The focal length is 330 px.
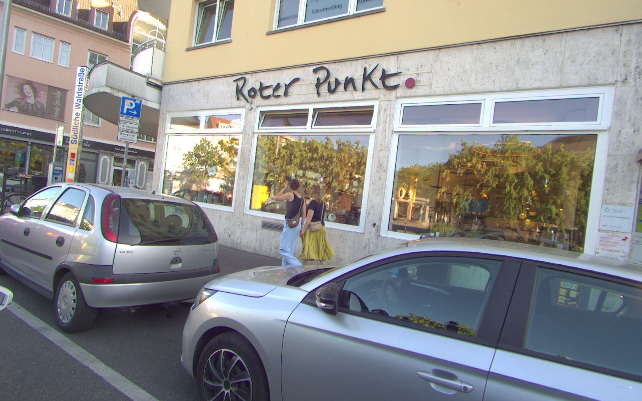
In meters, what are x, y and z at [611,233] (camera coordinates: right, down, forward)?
(4.11, 0.32, 4.69)

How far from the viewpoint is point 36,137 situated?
2160 centimetres

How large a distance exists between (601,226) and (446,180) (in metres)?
14.8

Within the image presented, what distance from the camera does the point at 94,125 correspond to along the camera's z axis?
23.7m

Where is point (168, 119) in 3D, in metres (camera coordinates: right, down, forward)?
(-4.71, -2.64, 10.07)

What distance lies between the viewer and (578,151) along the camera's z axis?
7.89m

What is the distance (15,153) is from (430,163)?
101 feet

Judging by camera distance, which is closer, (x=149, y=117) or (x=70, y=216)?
(x=70, y=216)

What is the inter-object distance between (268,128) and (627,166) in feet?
23.1

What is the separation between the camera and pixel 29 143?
2149cm

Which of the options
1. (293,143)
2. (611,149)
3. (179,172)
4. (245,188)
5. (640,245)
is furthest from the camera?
(293,143)

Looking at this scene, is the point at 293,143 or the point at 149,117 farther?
the point at 293,143

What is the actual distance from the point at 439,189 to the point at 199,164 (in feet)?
27.1

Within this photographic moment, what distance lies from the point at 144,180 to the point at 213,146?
1726cm

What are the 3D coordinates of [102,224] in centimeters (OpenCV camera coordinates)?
(-214, 14, 321)

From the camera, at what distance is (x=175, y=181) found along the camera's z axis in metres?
10.1

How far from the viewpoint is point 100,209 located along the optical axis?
3.28 meters

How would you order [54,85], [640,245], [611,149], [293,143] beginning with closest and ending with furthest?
[611,149]
[640,245]
[293,143]
[54,85]

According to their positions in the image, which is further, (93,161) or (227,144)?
(93,161)

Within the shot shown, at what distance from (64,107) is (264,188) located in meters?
22.0

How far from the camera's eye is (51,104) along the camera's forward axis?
22.0m

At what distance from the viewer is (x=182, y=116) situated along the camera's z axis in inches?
383

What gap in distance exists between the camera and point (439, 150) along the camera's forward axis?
11.2 metres
